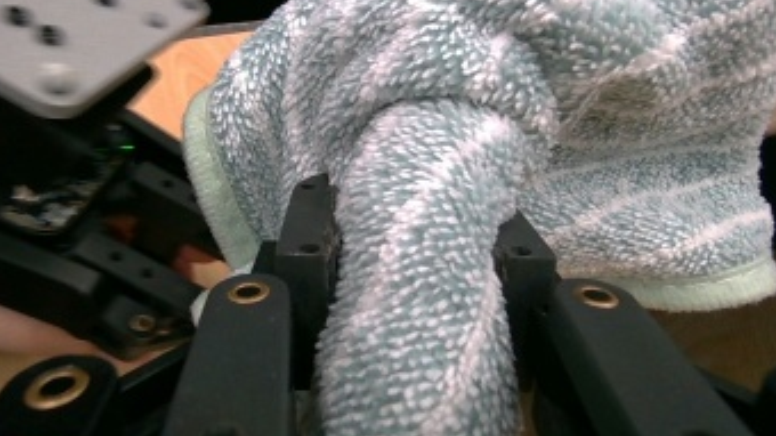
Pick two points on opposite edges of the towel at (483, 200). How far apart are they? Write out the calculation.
True size ≈ 13.8 cm
Edges: (201, 200), (765, 200)
Size in pixels = 765 - 201 = 564 px
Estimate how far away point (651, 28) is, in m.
0.09
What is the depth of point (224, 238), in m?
0.13
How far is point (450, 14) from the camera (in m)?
0.08
